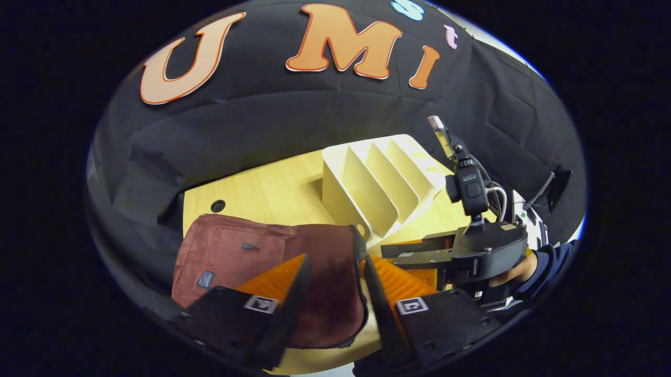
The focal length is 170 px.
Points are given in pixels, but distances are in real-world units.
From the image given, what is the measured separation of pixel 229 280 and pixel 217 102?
1.584ft

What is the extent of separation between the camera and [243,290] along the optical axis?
0.243 feet

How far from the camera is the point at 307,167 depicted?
25.35 inches

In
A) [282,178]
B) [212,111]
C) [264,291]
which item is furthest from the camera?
[282,178]

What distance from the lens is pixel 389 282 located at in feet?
0.31

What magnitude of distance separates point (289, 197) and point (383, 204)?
11.87 inches

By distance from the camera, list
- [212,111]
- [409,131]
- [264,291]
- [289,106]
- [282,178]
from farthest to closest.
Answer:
[409,131] > [282,178] > [289,106] > [212,111] > [264,291]

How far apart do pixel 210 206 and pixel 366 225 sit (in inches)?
19.83

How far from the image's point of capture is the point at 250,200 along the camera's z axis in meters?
0.51

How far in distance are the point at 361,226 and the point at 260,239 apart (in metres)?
0.22

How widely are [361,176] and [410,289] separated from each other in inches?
14.33

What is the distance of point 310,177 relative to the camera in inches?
23.91

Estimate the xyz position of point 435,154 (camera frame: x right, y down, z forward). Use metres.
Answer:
(0.887, -0.371, 1.252)

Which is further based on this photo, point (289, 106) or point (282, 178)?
point (282, 178)

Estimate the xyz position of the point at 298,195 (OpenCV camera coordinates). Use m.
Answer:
(-0.118, 0.014, 0.542)

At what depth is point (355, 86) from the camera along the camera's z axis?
466mm

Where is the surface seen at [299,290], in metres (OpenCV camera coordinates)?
(-0.024, 0.076, 0.094)

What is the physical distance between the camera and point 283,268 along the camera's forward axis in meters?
0.11

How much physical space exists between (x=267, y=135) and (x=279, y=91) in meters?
0.18

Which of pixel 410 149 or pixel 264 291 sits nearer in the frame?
pixel 264 291

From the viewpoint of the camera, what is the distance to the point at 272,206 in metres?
0.50

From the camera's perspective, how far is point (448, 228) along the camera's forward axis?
1.588ft

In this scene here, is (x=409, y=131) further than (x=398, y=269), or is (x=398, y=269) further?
(x=409, y=131)
